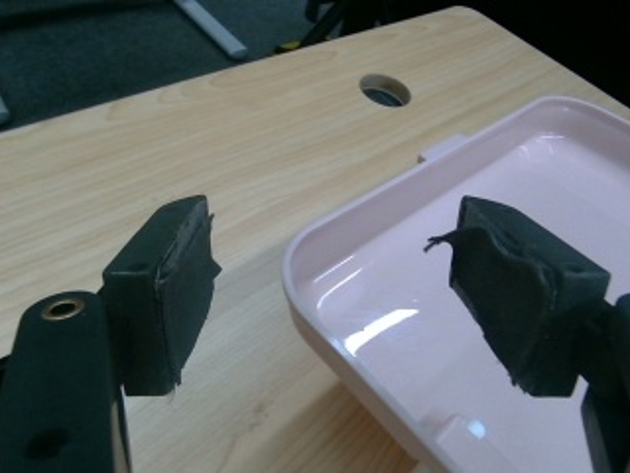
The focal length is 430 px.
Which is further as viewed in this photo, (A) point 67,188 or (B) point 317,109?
(B) point 317,109

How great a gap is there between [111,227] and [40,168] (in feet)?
0.215

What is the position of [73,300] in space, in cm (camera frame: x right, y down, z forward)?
(-4.1, 1.1, 7.0)

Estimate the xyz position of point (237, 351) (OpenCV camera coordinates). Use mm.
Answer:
(-41, 60, 220)

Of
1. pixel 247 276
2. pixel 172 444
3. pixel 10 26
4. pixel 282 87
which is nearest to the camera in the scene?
pixel 172 444

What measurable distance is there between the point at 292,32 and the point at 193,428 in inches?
66.74

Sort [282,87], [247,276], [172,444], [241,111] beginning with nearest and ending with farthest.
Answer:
[172,444]
[247,276]
[241,111]
[282,87]

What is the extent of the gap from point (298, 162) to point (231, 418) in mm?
182

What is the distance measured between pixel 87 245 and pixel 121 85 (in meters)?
1.233

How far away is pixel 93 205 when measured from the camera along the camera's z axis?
0.829 feet

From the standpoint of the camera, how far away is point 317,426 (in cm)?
20.8

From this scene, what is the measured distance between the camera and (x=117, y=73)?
51.41 inches

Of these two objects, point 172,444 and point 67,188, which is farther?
point 67,188

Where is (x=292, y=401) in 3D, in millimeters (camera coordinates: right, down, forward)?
(-11, 82, 212)

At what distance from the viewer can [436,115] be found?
389 millimetres

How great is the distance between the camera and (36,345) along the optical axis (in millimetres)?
61

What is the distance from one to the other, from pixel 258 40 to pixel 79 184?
4.841 feet

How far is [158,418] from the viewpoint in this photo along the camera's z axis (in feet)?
0.635

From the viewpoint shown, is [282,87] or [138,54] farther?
[138,54]

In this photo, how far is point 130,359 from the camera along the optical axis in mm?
77

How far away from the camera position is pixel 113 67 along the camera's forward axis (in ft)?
4.321

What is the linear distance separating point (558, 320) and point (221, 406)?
0.554 feet

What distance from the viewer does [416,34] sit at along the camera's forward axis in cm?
47.4
